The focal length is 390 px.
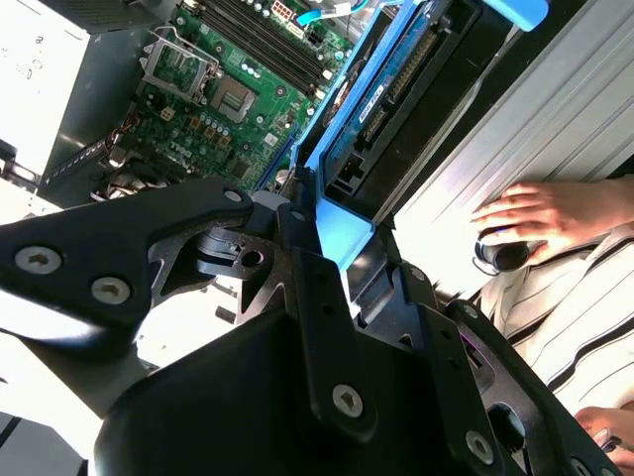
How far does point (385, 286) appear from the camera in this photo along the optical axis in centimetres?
12.5

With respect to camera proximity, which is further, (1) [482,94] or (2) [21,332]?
(1) [482,94]

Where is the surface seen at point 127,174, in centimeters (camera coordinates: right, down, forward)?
(-18.8, -6.2, 39.0)

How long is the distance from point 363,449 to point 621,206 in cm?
54.3

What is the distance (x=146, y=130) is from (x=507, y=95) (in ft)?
1.346

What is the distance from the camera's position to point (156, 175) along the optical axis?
0.414 m

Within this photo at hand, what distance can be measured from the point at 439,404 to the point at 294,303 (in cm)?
3.4

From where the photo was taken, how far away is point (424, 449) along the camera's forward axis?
0.070m

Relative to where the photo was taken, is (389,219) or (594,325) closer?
(389,219)

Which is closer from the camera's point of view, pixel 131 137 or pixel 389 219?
pixel 389 219

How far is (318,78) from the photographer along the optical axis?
40.9 centimetres

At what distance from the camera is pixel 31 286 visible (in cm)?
6.0

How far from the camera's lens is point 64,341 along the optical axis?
0.204ft

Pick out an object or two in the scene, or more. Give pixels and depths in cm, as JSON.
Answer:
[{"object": "disk", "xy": [349, 139], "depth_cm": 15.0}]

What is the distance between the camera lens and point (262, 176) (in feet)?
1.536

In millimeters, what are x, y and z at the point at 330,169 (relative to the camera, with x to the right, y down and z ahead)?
(6, -27, 156)

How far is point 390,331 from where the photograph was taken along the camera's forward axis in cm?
11.1
